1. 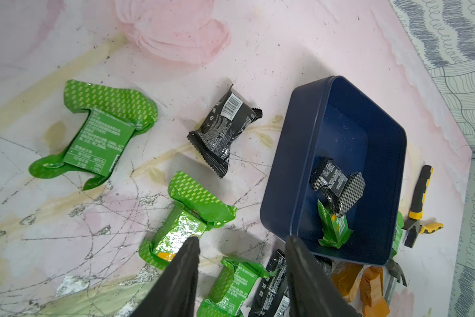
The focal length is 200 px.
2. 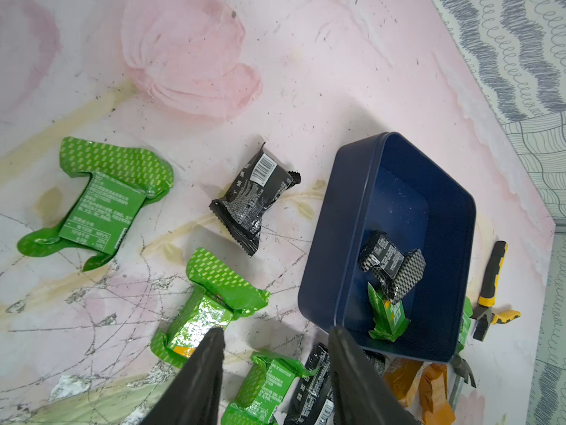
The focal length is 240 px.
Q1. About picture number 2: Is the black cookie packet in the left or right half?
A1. right

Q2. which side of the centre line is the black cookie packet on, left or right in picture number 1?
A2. right

